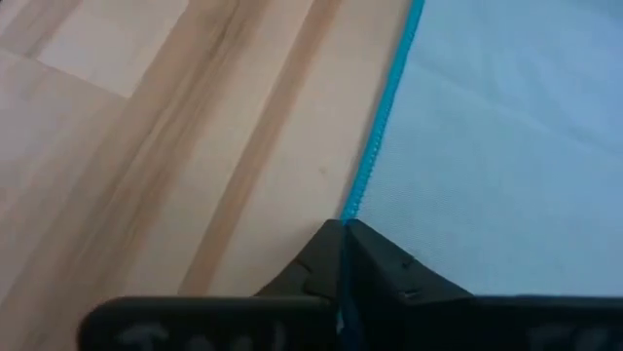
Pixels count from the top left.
Question: From this vantage point, how far off is pixel (302, 189)? Answer in a sentence.
Answer: It's roughly 4.0 in from the lens.

Question: What distance separates pixel (276, 70) from pixel (568, 102)? Tell me briefly.
Answer: Straight line: 4.9 in.

Question: Give the depth of pixel (568, 102) relative to the camera. Answer in a sentence.
Answer: The camera is 5.3 in from pixel (568, 102).

Question: depth check: pixel (53, 237) vs pixel (547, 140), which is farther
Answer in a sentence.
Answer: It's pixel (547, 140).

Question: Measure pixel (547, 140) to pixel (302, 189), straight line. Answer in a sentence.
Answer: That's roughly 4.1 in.

